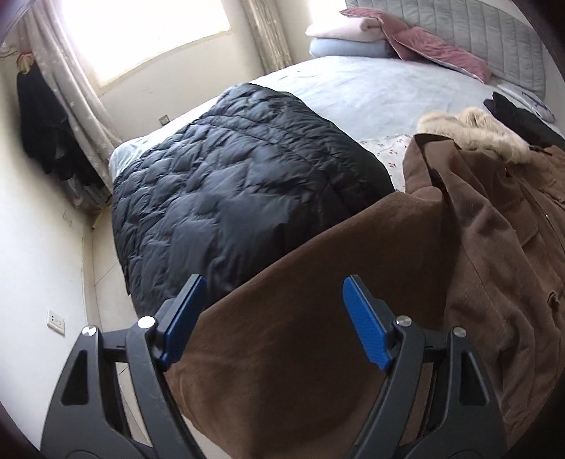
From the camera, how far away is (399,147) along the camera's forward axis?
0.341 m

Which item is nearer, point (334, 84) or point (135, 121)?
point (334, 84)

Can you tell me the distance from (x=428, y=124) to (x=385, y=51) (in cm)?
132.2

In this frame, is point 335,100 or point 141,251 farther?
point 335,100

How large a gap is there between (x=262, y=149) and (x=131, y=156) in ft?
2.292

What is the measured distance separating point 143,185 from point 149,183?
0.048ft

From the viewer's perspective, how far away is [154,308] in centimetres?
18.9

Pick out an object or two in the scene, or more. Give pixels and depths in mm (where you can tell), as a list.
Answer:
- coat (487, 226)
- curtains (71, 99)
- dark puffy jacket (240, 184)
- pillows (346, 35)
- bed (371, 88): 605 mm
- window (141, 31)

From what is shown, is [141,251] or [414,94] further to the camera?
[414,94]

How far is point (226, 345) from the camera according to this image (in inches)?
4.56

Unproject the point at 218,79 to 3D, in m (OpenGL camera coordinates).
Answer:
(-0.602, 1.556, -1.937)

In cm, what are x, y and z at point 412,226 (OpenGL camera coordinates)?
(9.3, -0.2, -12.6)

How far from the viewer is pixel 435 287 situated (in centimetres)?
12.4

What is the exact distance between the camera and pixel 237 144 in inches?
10.51

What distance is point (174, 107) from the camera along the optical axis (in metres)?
1.795

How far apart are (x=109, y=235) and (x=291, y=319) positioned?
5.443 ft

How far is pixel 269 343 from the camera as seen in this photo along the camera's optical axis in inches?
4.49

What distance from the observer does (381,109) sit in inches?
18.54
